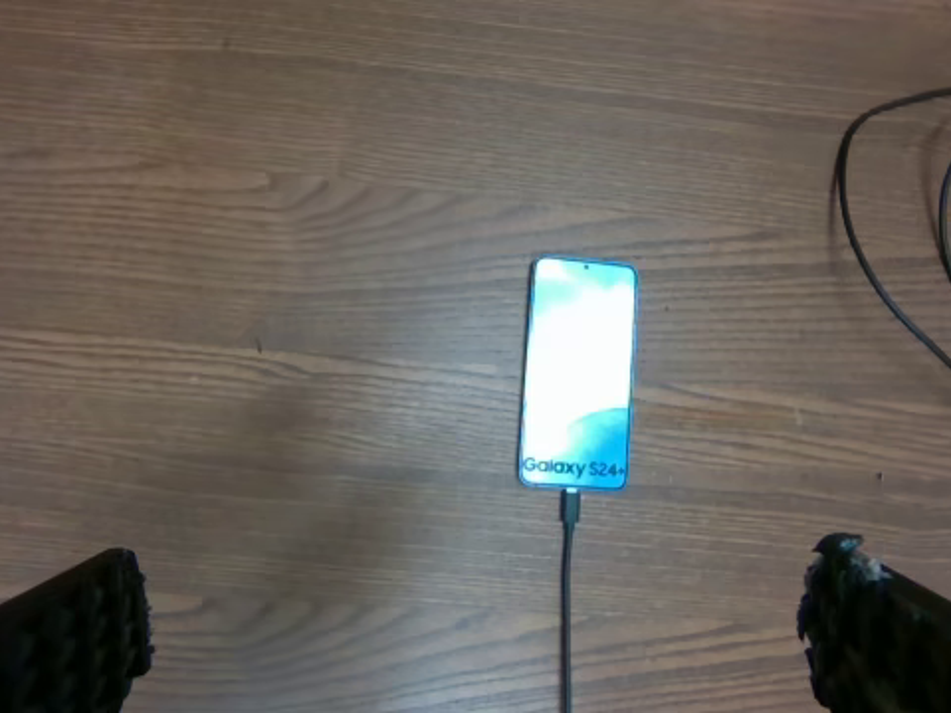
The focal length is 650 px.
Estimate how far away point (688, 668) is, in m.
0.44
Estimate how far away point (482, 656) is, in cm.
42.7
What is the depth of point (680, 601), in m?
0.44
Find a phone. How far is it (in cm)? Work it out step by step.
Position in the image: (581, 323)
Opposite edges: (572, 488), (584, 261)
Span in pixels = sqrt((584 - 572)^2 + (488 - 261)^2) = 227 px
Actual span ≈ 15.7 cm
Depth = focal length * actual span / span in pixels = 650 * 15.7 / 227 = 45.0 cm
